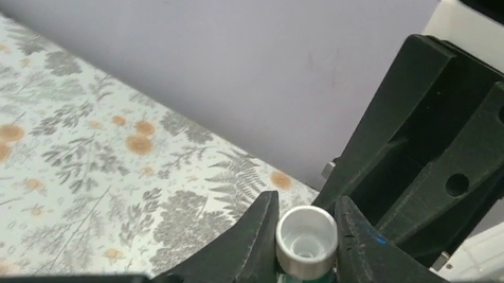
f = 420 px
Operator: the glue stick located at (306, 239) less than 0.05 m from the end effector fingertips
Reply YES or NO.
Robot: YES.
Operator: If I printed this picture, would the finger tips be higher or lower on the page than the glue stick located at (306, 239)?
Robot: Higher.
